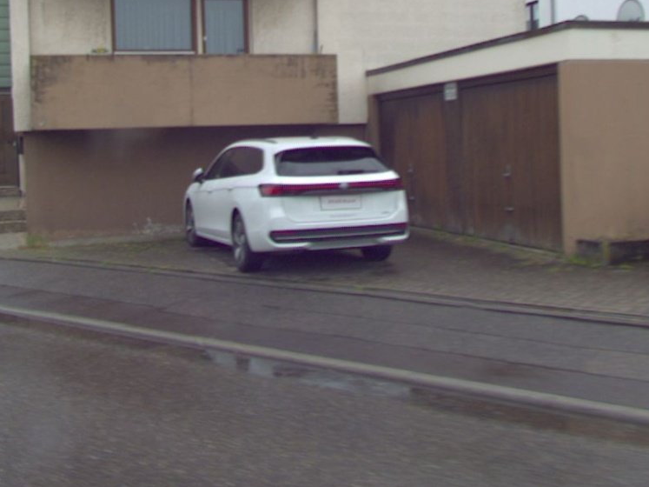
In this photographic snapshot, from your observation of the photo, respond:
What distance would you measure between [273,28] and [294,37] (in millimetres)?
412

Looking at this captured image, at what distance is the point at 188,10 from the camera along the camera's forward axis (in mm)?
14554

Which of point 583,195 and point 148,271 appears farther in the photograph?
point 148,271

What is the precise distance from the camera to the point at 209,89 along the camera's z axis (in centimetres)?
1321

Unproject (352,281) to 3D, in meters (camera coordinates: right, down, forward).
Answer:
(0.28, 0.37, 9.08)

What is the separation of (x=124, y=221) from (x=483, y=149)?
590cm

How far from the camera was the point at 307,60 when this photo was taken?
1370 cm

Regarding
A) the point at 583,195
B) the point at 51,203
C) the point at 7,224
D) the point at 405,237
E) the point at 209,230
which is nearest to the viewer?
the point at 405,237

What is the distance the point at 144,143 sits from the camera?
46.1 ft

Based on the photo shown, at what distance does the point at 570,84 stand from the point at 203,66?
582 cm

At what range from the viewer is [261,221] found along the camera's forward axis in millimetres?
9093

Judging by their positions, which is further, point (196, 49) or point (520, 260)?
point (196, 49)

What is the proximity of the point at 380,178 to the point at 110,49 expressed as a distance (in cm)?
613

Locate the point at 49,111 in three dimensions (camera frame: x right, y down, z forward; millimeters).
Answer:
(-4068, -1878, 12416)

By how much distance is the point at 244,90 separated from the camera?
13.4 meters

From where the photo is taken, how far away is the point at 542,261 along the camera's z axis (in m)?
9.95

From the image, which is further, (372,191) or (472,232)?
(472,232)

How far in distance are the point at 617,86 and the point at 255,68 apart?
5.73 meters

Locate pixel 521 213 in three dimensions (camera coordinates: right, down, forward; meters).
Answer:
(2.44, -0.38, 11.08)

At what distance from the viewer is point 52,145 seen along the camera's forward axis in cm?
1354

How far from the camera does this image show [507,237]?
11392 mm

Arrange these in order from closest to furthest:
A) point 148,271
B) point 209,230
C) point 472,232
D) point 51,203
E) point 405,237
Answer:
point 405,237, point 148,271, point 209,230, point 472,232, point 51,203

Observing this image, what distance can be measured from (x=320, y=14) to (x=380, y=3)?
1109mm
